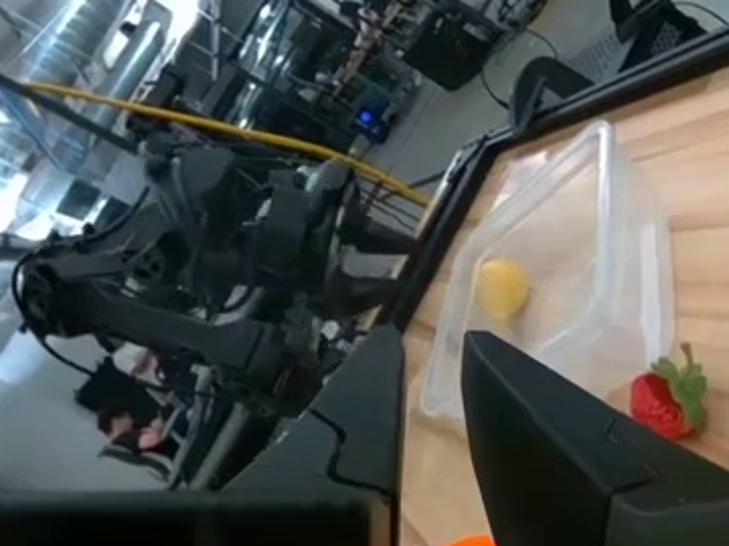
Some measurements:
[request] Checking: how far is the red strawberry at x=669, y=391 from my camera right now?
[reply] 12 inches
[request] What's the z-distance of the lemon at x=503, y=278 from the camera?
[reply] 21 inches
